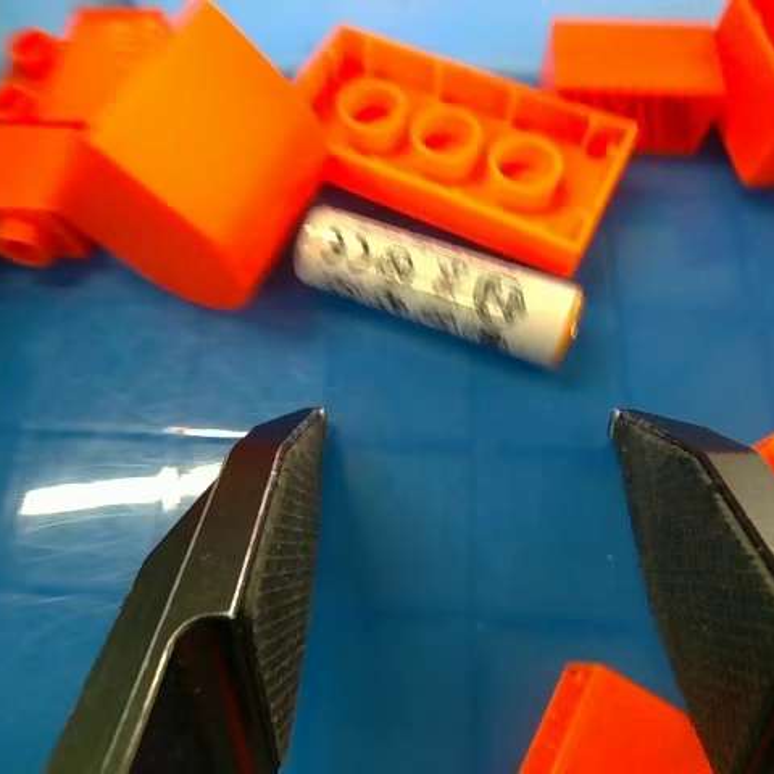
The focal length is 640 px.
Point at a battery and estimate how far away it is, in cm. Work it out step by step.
Pixel: (450, 289)
Endpoints: (297, 239), (575, 330)
Size in the image = √((575 − 297)² + (330 − 239)²) = 293 px
Real size ≈ 5.1 cm
Depth = focal length × real size ÷ size in the image = 640 × 5.1 ÷ 293 = 11.1 cm
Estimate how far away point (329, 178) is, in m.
0.120
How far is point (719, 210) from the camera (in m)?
0.126
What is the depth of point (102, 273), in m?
0.123
